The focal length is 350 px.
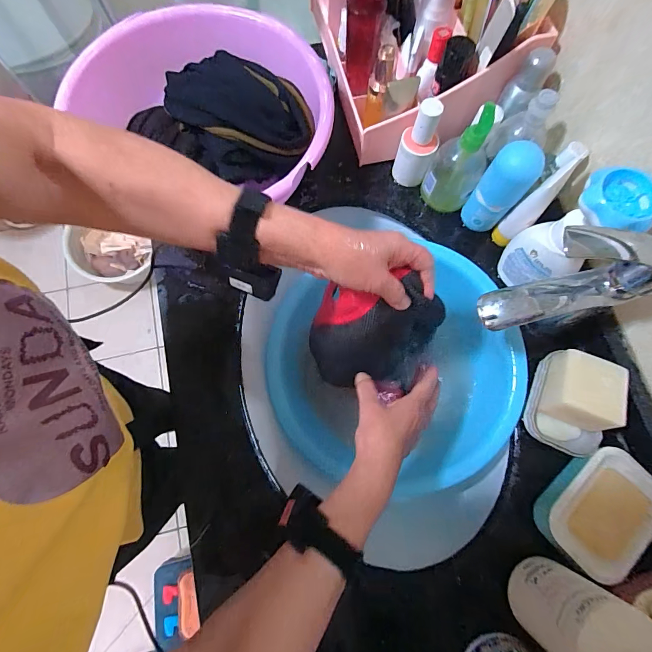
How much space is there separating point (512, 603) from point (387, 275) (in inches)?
15.01

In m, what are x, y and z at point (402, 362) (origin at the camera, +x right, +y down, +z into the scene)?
(0.109, 0.053, 0.505)

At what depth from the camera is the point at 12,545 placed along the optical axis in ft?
0.552

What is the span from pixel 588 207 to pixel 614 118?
0.130 meters

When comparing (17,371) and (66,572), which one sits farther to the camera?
(17,371)

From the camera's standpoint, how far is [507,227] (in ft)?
1.556

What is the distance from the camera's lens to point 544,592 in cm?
33.6

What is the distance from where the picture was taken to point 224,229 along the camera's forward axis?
0.904ft

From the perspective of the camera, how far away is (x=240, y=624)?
25.1 centimetres

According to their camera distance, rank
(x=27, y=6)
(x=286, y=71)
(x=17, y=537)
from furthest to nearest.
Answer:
(x=27, y=6)
(x=286, y=71)
(x=17, y=537)

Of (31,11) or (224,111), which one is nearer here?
(224,111)

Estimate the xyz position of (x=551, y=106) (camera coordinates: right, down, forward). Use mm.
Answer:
(249, -243, 388)

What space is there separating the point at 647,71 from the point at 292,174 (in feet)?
1.181

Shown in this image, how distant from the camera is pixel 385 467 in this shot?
0.334m

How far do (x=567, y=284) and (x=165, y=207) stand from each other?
37.7 centimetres

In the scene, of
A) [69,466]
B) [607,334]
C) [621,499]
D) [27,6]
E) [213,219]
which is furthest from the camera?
[27,6]

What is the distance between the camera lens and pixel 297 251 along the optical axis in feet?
0.924

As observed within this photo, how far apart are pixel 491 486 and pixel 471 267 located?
29.4 cm

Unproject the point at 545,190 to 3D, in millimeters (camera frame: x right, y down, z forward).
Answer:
(264, -163, 422)

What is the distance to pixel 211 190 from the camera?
268 mm

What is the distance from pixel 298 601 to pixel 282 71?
603 millimetres

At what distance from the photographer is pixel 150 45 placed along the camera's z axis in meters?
0.506

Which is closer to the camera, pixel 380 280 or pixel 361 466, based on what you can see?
pixel 380 280
